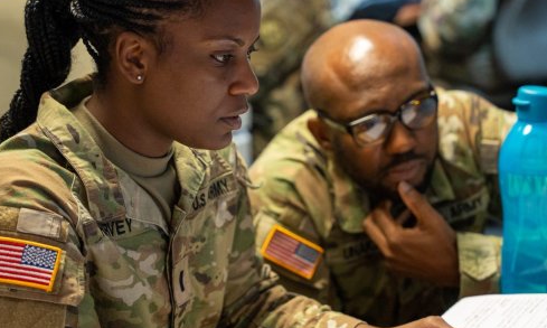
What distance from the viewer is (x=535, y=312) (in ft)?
4.86

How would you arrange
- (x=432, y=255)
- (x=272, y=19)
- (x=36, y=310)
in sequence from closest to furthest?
1. (x=36, y=310)
2. (x=432, y=255)
3. (x=272, y=19)

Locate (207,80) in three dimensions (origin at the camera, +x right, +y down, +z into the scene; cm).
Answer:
(-8, -10, 126)

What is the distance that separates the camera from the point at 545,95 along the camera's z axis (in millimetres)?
1633

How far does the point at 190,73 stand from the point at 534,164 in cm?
67

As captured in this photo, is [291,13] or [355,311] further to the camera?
[291,13]

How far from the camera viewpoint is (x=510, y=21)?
3900 millimetres

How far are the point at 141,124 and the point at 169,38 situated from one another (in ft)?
0.41

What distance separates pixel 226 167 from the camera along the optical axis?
149 cm

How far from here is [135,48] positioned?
125 centimetres

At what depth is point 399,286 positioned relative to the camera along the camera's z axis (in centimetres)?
187

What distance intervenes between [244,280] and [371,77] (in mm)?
404

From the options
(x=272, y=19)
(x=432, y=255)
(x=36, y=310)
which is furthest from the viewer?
(x=272, y=19)

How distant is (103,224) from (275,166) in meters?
0.59

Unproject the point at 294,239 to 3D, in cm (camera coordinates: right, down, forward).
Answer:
(3, 12, 173)

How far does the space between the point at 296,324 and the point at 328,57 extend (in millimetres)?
494

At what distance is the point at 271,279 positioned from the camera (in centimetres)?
159

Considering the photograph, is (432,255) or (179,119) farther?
(432,255)

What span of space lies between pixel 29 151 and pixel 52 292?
18cm

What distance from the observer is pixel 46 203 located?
46.3 inches

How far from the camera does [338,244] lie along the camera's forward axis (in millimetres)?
1819

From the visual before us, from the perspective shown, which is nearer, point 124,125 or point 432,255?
point 124,125

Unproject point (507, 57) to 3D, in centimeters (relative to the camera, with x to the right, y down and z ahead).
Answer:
(84, -38, 393)
